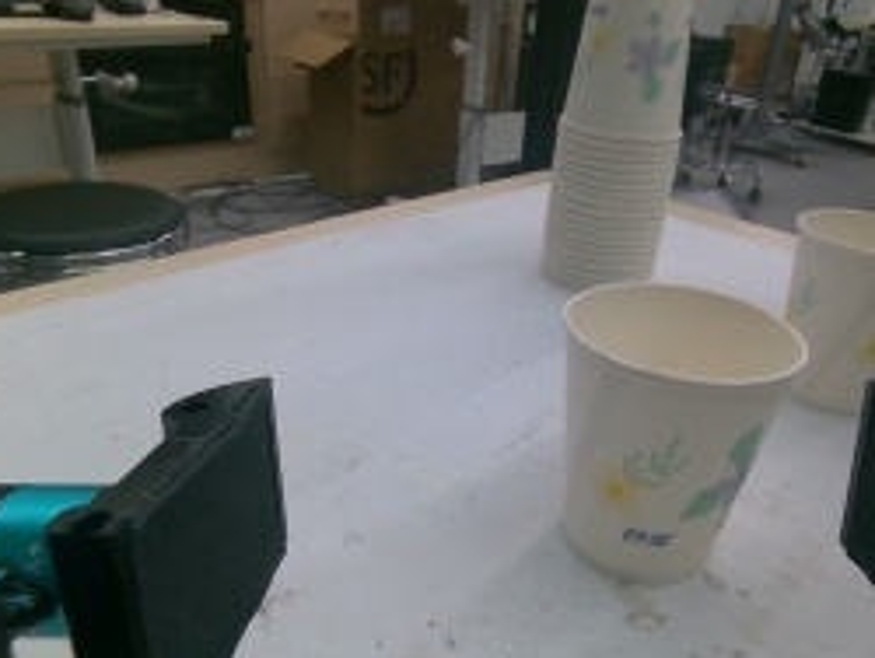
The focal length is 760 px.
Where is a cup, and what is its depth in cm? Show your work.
Position in the image: (680, 341)
Opposite edges: (580, 551), (705, 293)
Size in the image = sqrt((705 - 580)^2 + (551 - 293)^2) = 287 px
Real size: about 9.6 cm
Distance = focal length * real size / size in the image = 760 * 9.6 / 287 = 25.4 cm
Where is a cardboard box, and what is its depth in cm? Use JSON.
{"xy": [386, 71], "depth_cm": 243.5}
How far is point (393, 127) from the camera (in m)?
2.541
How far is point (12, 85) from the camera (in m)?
1.802
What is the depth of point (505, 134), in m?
2.256
